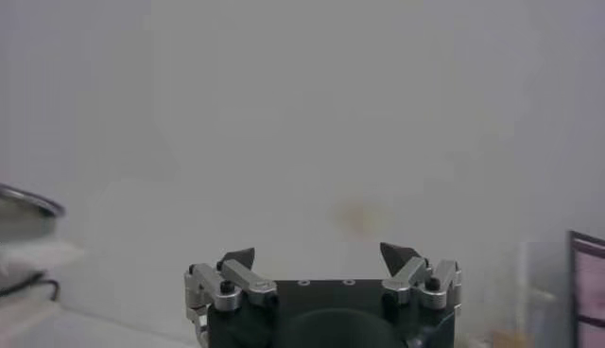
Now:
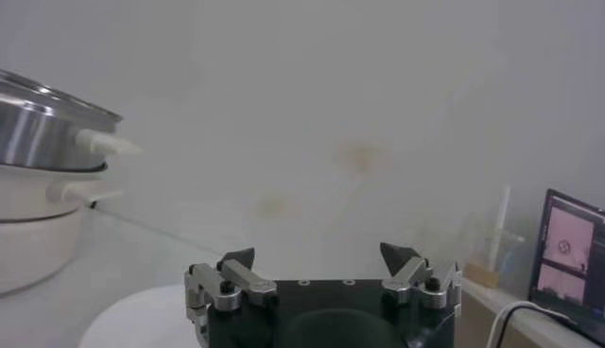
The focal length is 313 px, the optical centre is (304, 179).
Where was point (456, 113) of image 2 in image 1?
[453, 158]
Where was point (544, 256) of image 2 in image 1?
[581, 313]
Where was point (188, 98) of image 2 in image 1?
[161, 170]
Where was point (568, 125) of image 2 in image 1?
[576, 159]
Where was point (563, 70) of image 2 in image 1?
[559, 103]
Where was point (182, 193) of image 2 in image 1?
[158, 276]
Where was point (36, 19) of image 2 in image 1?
out of view
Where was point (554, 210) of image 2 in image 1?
[581, 255]
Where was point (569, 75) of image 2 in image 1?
[566, 107]
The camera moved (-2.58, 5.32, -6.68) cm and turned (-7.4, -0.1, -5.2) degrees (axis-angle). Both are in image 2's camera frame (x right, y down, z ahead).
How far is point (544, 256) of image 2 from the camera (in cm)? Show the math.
In image 1: (581, 313)
Lens distortion: small
Corrected for the turn = (581, 313) rotated by (7.4, 0.1, 5.2) degrees = (557, 291)
Shift in y = 291 - 256 = 35 px
Pixels from centre = 291 - 179 = 112 px
Depth = (focal length · move down - pixels from centre · move ahead) / shift = (313 · 5.32 - 112 · (-6.68)) / 35 = (1665.16 - (-748.16)) / 35 = 2413.32 / 35 = 69.0 cm
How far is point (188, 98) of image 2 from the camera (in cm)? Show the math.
In image 1: (161, 170)
Lens distortion: small
Corrected for the turn = (161, 170) rotated by (7.4, 0.1, 5.2) degrees = (163, 116)
Shift in x = 163 - 188 = -25 px
Pixels from centre = 163 - 304 = -141 px
Depth = (focal length · move right - pixels from centre · move ahead) / shift = (313 · (-2.58) - (-141) · (-6.68)) / (-25) = (-807.54 - 941.88) / (-25) = -1749.42 / (-25) = 70.0 cm
